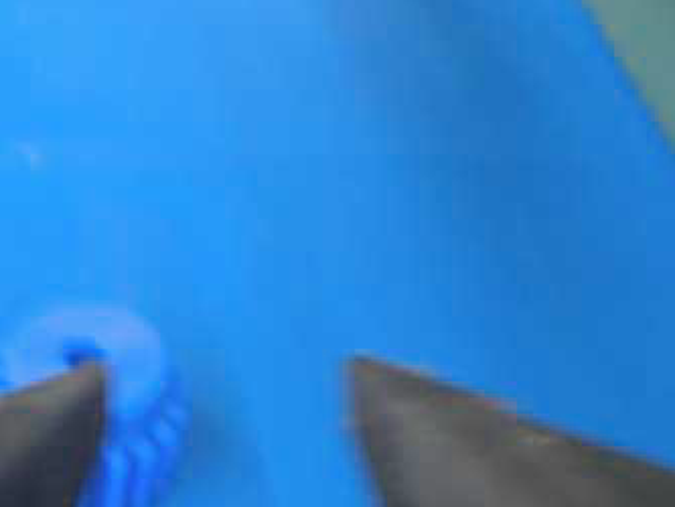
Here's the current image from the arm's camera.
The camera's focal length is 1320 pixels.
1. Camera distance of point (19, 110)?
0.547 m
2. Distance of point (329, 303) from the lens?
0.490 m
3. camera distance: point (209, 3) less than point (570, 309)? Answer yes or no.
no
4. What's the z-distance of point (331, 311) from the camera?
0.487 m
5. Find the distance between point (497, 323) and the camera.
0.498 m
